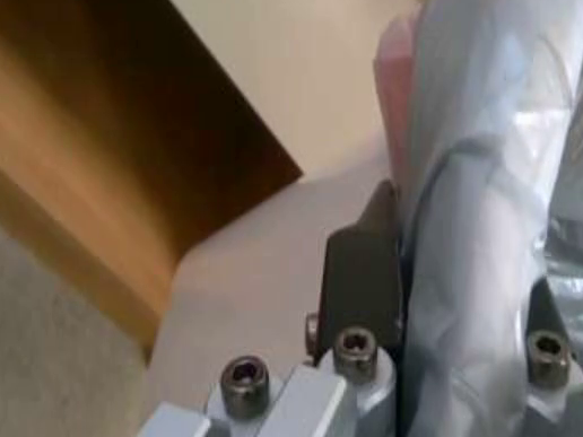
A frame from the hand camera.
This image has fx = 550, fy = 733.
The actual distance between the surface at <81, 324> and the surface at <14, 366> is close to 6.6 centimetres.
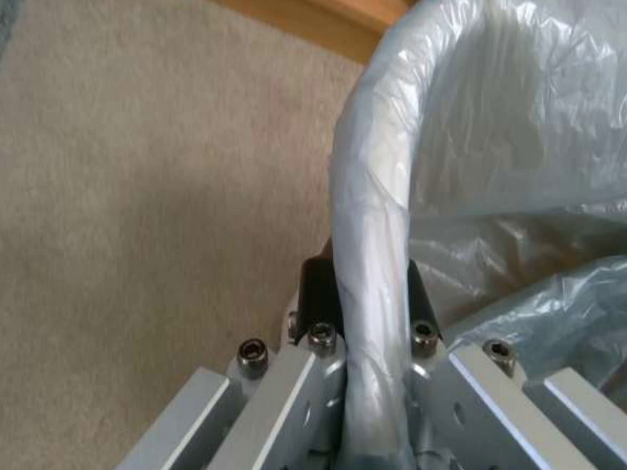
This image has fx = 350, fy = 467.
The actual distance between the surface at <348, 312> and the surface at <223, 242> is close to 25.0 centimetres.
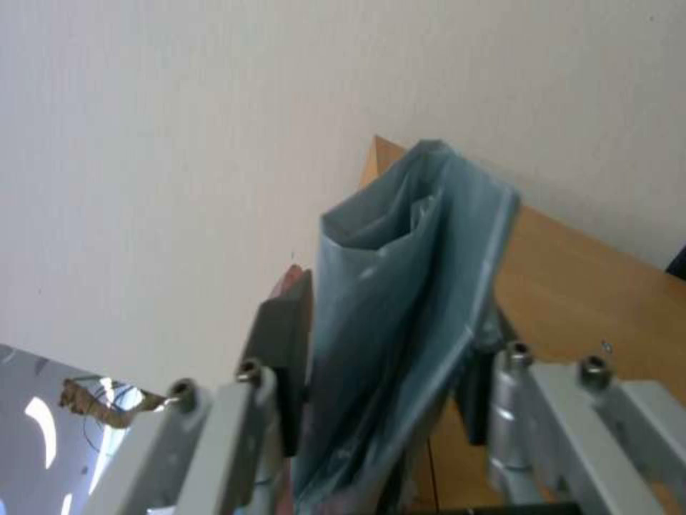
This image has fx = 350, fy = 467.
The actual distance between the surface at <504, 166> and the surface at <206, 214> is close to 34.5 centimetres.
